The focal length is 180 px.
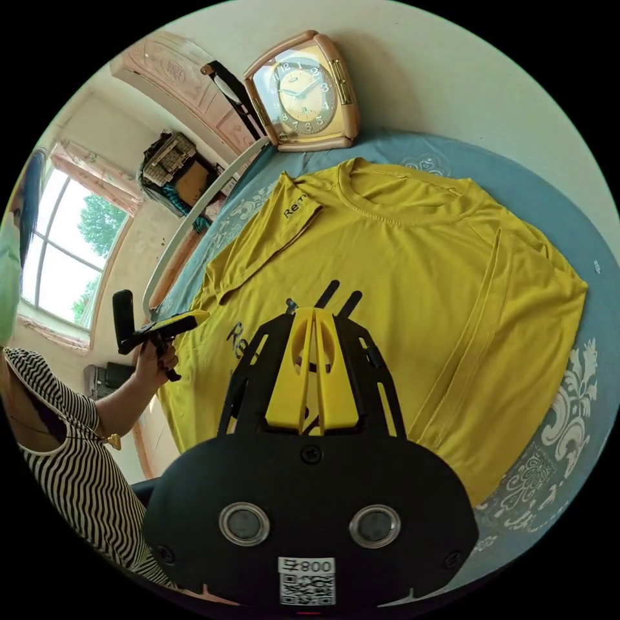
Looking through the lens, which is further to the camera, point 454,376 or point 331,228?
point 331,228

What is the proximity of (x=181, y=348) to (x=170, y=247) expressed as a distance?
40.5 centimetres

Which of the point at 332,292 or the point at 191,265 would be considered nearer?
the point at 332,292

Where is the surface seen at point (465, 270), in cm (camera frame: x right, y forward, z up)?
(18.5, 16.6, 5.2)

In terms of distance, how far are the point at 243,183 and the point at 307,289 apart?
0.616 meters

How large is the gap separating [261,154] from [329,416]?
849 millimetres

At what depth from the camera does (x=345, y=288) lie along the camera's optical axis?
23.9 centimetres

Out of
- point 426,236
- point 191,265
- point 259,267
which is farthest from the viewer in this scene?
point 191,265

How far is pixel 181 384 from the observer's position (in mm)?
376

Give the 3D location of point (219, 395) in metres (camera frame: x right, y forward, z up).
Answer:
(-0.172, 0.291, -0.151)

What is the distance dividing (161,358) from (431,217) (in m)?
0.497

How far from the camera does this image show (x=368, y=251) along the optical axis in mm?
238

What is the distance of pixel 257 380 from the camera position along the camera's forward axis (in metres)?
0.072

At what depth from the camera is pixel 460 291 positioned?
16.6cm

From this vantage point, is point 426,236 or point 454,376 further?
point 426,236

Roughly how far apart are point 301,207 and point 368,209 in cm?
14.2

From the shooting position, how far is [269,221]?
35.8 cm

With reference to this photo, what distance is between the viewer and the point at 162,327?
0.795 feet

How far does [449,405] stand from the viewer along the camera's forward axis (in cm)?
14.1

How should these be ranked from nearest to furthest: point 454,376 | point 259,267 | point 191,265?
point 454,376 < point 259,267 < point 191,265

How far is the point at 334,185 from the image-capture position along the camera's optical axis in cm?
31.1

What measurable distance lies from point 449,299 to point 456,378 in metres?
0.088

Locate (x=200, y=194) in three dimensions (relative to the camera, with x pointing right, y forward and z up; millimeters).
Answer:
(-1253, 1528, 1347)
